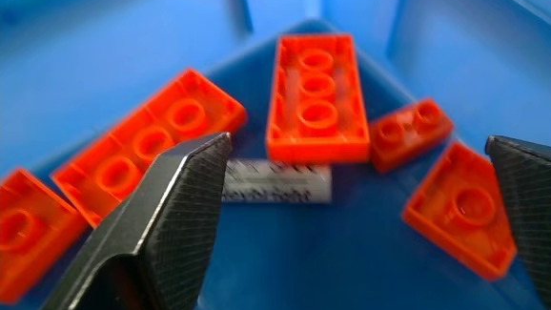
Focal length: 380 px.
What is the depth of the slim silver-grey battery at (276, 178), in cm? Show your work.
Real size ≈ 1.3 cm
Endpoints: (276, 163), (276, 202)
Size in the image = 202 - 163 = 39 px
Depth = focal length · real size / size in the image = 380 · 1.3 / 39 = 12.7 cm
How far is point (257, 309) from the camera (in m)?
0.108
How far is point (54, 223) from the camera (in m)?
0.114
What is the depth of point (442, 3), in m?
0.114
